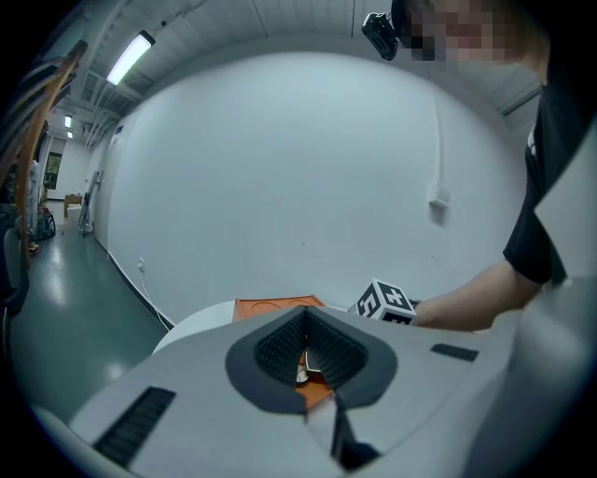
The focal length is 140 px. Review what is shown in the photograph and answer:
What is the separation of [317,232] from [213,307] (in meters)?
0.45

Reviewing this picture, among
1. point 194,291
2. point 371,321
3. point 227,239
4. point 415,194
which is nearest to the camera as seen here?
point 371,321

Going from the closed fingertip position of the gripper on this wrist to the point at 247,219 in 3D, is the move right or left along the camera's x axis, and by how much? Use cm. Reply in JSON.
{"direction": "left", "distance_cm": 24.2}

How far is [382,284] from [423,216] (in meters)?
0.50

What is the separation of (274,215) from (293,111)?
20.54 inches

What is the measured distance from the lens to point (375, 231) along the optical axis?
52.2cm

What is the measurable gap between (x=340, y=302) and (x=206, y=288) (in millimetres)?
691

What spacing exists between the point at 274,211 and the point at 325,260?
289 mm

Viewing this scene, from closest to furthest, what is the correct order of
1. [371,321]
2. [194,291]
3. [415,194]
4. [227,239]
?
1. [371,321]
2. [415,194]
3. [227,239]
4. [194,291]

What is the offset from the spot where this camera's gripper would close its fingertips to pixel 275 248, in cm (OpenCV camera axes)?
(-11.2, -0.6, 47.7)

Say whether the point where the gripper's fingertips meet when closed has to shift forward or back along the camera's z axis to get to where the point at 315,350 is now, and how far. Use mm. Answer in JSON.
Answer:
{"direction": "back", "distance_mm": 23}

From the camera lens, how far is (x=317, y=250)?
560 mm

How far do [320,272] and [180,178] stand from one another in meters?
0.96

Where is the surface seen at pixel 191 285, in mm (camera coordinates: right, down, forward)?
(-633, 278, 680)

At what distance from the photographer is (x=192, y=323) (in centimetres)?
26.1

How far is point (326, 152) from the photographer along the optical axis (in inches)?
21.09

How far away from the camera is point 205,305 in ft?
2.20

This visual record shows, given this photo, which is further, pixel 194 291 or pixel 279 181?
pixel 194 291

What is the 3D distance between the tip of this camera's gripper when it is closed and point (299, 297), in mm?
336

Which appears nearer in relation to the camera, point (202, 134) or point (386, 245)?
point (386, 245)

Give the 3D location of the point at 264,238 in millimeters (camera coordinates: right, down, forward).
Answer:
(-154, 4, 593)

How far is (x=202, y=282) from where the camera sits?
26.10 inches

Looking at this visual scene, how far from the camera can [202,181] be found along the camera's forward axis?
0.64 metres

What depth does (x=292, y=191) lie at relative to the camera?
565 mm

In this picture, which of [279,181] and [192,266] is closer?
[279,181]

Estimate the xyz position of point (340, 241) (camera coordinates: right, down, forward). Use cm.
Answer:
(15.7, 1.5, 54.6)

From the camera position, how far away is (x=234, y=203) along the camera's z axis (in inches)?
24.00
